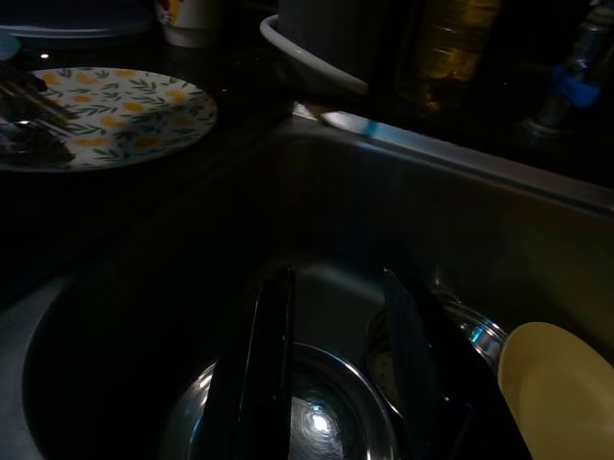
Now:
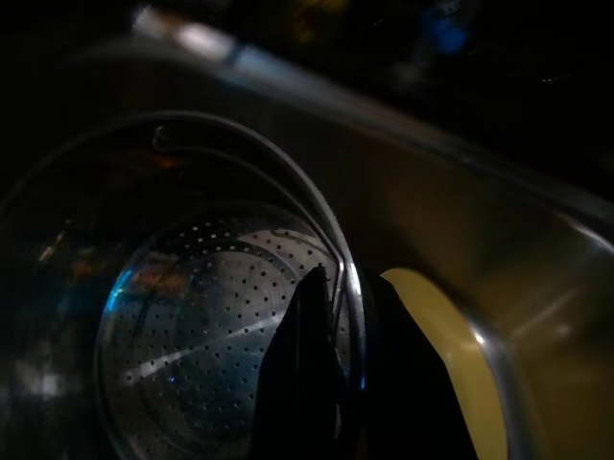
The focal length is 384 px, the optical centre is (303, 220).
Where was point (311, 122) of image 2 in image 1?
[441, 178]
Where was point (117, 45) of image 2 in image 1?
[283, 128]
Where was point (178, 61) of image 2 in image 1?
[328, 135]
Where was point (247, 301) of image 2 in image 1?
hidden
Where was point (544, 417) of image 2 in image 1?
out of view
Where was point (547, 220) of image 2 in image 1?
out of view
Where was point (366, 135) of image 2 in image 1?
[496, 188]
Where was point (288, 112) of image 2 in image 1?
[419, 170]
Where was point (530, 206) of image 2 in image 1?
out of view
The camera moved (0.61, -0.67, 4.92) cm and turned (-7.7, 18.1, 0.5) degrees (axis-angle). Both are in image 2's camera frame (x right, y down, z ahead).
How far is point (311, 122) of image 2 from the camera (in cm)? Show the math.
Same point in image 1: (441, 178)
Lens distortion: small
Without the rotation = (441, 178) rotated by (7.7, -18.1, -0.5) degrees = (315, 128)
Parallax in y = 128 − 122 = 6 px, too small to triangulate
Depth ≈ 35.5 cm
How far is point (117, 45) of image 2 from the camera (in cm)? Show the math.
Same point in image 1: (283, 128)
Lens distortion: small
Without the rotation = (283, 128) rotated by (7.7, -18.1, -0.5) degrees = (150, 63)
Parallax in x = 150 − 117 = 33 px
Pixels from centre = 150 − 303 = -153 px
Depth = (focal length × move right − pixels from centre × move ahead) ÷ parallax = (384 × 0.61 − (-153) × 4.92) ÷ 33 = (234.24 − (-752.76)) ÷ 33 = 987 ÷ 33 = 29.9 cm
